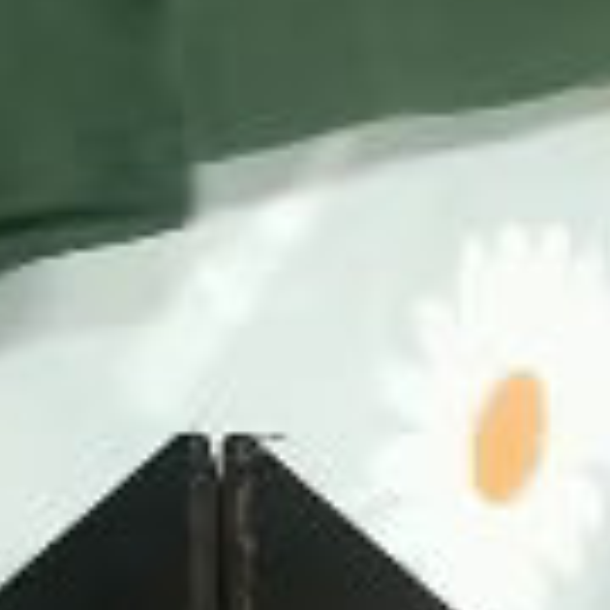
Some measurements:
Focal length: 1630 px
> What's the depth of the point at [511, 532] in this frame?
45.7 cm
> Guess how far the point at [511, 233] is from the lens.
43.5 cm
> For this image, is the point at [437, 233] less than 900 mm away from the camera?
yes
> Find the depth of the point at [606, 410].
48.8 cm
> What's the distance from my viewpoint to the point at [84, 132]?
31.4 cm
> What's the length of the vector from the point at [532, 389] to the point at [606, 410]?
4.3 cm
